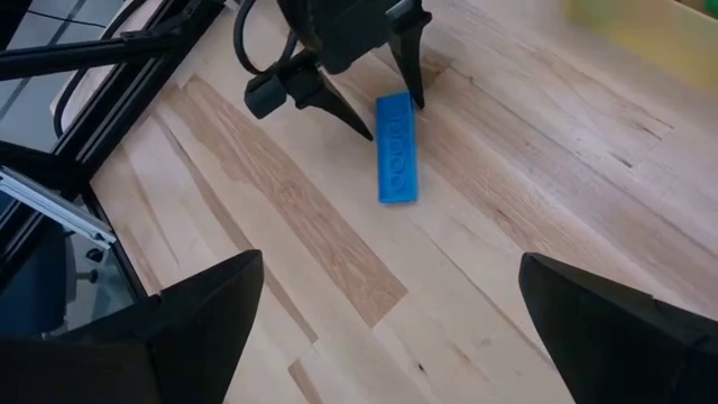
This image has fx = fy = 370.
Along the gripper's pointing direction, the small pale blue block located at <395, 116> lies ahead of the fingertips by 23.1 cm.
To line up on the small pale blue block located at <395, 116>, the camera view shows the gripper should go up.
